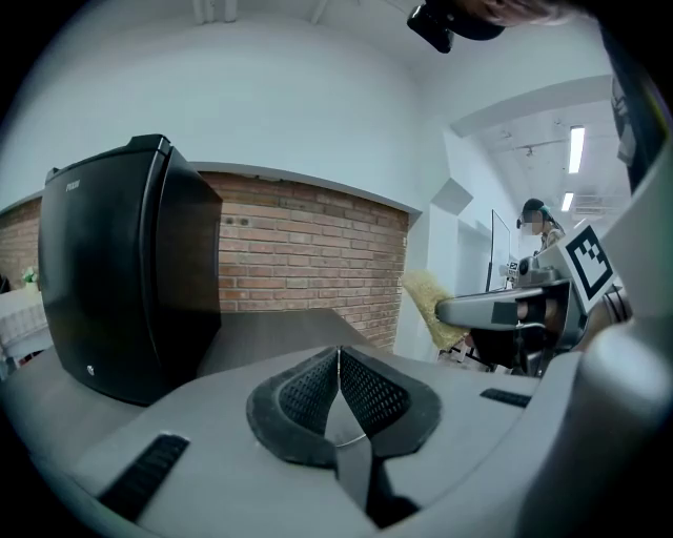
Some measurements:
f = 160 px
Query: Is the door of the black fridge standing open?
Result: No, it's shut.
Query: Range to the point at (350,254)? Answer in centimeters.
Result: roughly 94.5 centimetres
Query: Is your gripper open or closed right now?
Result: My gripper looks closed, with its fingertips meeting.
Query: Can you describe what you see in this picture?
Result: A black mini fridge stands on a grey surface in front of a brick and white wall, with a gripper in the foreground and another device holding a yellow fibrous pad on the right.
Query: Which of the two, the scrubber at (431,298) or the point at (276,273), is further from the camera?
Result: the point at (276,273)
